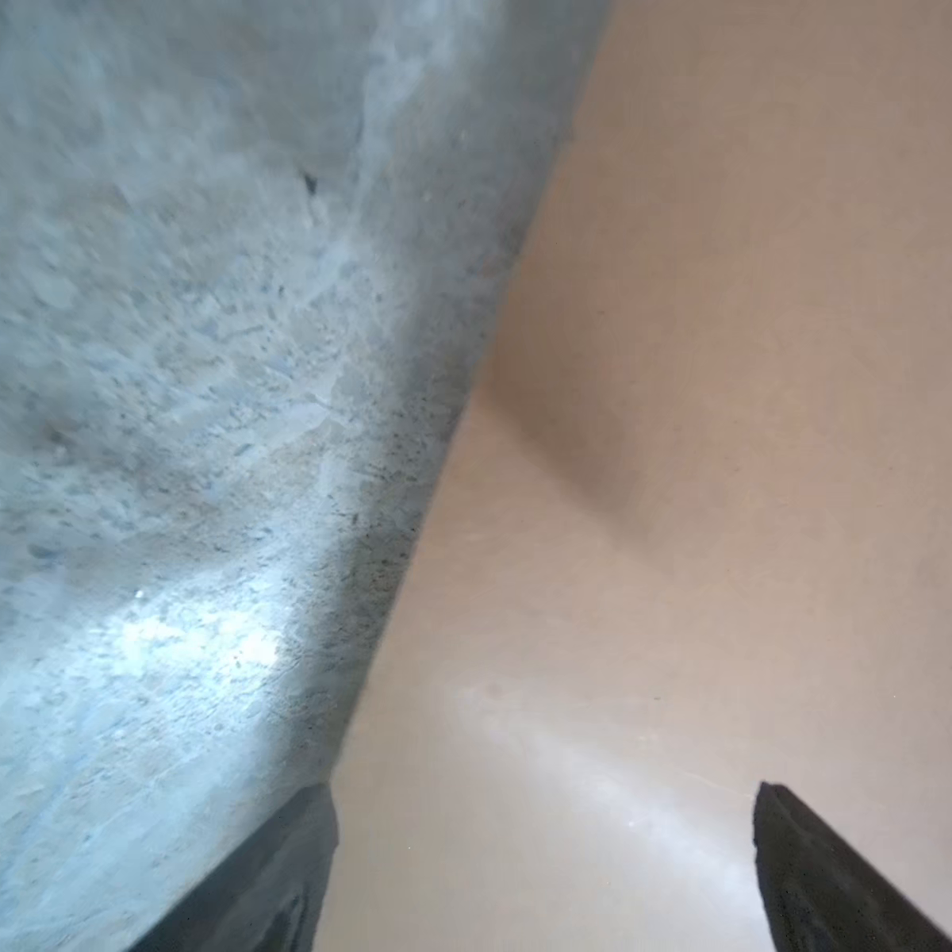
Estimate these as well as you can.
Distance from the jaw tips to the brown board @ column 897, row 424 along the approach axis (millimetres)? Estimated 77 mm.
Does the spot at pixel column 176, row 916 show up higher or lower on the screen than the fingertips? The spot at pixel column 176, row 916 is lower in the 2D image.
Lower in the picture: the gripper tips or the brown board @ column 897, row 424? The gripper tips are lower in the picture.
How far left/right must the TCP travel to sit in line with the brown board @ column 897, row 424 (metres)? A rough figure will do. That's 0.10 m to the right.
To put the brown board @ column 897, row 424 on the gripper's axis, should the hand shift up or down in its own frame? It's up.
